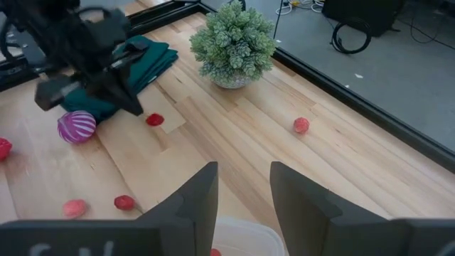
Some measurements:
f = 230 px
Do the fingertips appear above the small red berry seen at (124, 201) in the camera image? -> yes
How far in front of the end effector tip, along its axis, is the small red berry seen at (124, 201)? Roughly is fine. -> ~16 centimeters
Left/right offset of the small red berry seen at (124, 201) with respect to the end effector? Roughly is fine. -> 15 centimeters left
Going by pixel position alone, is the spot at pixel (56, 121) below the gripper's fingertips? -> no
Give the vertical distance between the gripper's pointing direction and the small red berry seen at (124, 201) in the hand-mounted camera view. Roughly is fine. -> 14 centimeters down
